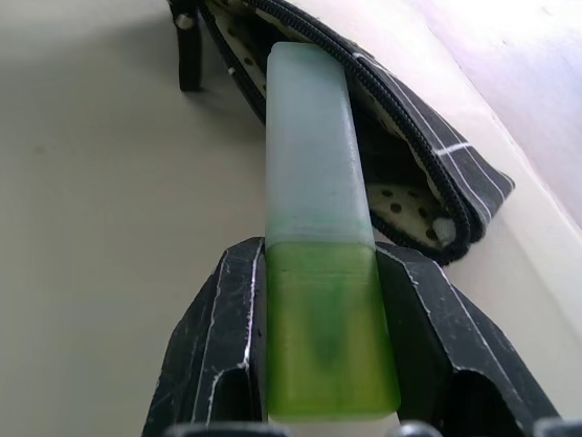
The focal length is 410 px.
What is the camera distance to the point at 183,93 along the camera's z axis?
0.674 ft

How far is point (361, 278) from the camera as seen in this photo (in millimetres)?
86

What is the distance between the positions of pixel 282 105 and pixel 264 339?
0.07 meters

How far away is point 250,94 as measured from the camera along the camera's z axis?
0.18 meters

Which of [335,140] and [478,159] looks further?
[478,159]

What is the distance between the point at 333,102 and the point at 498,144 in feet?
0.62

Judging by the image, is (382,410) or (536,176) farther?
(536,176)

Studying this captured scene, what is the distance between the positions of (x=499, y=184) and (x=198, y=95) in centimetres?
14.7

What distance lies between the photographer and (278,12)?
13.2 centimetres

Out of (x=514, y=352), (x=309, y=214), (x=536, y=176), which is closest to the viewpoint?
(x=514, y=352)

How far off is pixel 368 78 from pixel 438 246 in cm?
6.8

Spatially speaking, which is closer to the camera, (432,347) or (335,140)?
(432,347)

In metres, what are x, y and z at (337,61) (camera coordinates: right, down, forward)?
(0.015, -0.049, 0.128)

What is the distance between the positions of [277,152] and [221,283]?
44 mm

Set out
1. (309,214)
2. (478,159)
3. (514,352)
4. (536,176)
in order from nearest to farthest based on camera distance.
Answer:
1. (514,352)
2. (309,214)
3. (478,159)
4. (536,176)

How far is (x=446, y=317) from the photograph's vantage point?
0.218 ft

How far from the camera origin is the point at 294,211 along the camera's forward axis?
96 millimetres

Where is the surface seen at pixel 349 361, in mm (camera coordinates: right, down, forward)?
(11, 26, 77)

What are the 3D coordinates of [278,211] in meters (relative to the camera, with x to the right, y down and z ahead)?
(-0.003, -0.002, 0.096)

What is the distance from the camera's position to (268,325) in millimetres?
81

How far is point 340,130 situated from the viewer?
4.37 inches

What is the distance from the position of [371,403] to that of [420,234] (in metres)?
0.09

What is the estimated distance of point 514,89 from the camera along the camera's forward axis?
304 mm
